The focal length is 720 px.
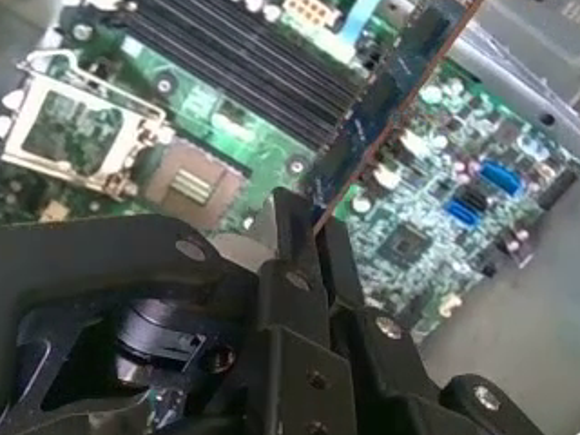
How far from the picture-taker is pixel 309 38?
1.072ft

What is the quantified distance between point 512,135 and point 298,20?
11.7 cm

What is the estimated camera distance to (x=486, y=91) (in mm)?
342

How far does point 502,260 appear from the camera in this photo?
0.38 meters

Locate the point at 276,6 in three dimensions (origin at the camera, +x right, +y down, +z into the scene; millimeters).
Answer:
(-6, -92, 318)

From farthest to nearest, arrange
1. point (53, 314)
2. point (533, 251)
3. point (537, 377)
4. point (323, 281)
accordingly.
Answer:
point (533, 251)
point (537, 377)
point (323, 281)
point (53, 314)

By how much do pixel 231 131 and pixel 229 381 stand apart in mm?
256

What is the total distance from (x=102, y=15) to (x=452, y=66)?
0.16m

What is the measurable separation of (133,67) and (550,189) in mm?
211

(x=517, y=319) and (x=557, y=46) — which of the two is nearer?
(x=557, y=46)

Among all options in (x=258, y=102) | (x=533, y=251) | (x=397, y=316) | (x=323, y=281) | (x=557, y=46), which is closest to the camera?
(x=323, y=281)

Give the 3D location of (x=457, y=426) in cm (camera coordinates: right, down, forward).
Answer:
(2.2, 2.8, 9.4)

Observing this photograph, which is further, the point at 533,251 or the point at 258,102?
the point at 533,251

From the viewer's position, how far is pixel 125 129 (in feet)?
1.12

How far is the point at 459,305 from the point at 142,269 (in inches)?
12.43

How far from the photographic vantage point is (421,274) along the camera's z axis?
38.5 centimetres

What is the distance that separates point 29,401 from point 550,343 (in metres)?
0.27

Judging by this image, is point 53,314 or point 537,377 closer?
point 53,314

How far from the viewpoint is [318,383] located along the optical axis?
0.09 m

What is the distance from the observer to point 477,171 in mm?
356

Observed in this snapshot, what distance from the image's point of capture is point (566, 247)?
34.3 centimetres

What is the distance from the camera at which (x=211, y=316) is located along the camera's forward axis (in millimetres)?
110

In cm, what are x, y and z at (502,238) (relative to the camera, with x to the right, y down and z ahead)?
(10.9, 1.1, 36.9)
